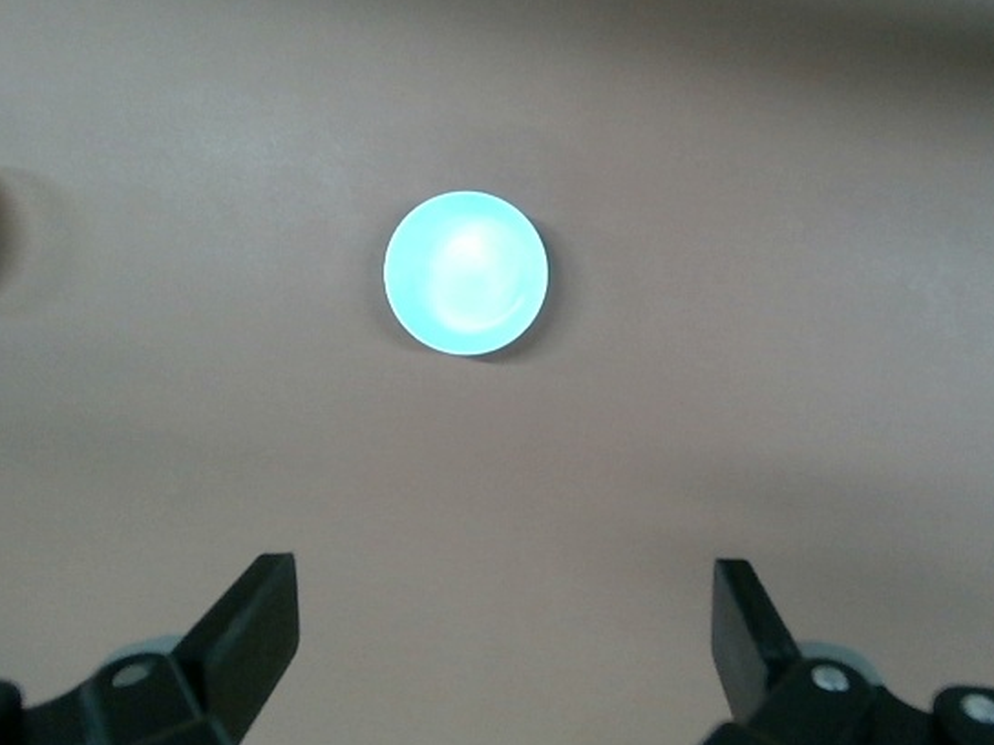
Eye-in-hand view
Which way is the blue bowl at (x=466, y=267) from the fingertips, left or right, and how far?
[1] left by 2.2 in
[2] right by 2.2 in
[1]
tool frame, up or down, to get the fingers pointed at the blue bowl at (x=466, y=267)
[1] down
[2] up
[2]
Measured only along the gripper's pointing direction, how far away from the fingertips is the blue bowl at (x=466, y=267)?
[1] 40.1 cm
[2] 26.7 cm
[1]
